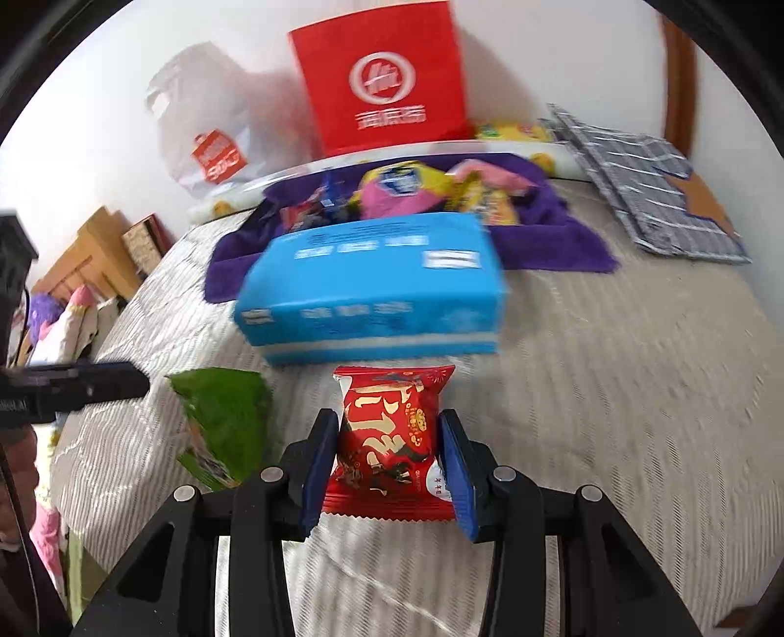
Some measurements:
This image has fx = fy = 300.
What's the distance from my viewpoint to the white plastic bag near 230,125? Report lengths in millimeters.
321
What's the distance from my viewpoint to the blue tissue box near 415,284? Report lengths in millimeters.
148
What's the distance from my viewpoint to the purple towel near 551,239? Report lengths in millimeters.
201
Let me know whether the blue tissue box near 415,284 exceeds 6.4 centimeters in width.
Yes
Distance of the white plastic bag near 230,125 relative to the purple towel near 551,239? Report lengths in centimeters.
45.7
